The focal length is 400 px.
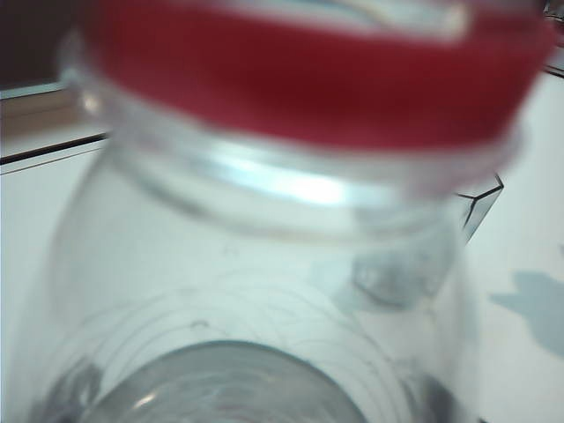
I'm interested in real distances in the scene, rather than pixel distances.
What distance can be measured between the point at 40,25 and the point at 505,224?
0.54 m

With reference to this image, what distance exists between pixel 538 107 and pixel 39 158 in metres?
0.78

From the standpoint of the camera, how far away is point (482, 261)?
1.154ft

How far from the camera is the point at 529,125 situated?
645 mm

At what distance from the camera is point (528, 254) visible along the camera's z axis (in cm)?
37.0

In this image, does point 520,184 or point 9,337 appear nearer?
point 9,337

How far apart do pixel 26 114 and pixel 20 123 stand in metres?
0.02

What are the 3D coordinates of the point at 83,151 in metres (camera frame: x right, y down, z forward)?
(-0.208, -0.062, 0.406)

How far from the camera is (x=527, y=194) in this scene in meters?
0.46

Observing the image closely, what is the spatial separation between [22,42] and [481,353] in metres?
0.54

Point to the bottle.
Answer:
(265, 265)

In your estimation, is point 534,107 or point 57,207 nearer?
point 57,207

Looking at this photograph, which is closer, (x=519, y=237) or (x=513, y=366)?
(x=513, y=366)

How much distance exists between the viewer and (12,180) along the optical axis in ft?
1.16

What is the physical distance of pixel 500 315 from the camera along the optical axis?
0.30m

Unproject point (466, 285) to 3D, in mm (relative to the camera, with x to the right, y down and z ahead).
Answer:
(142, 59, 323)

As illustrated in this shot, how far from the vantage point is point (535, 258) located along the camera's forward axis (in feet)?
1.20

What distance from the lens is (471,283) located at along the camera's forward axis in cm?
32.7
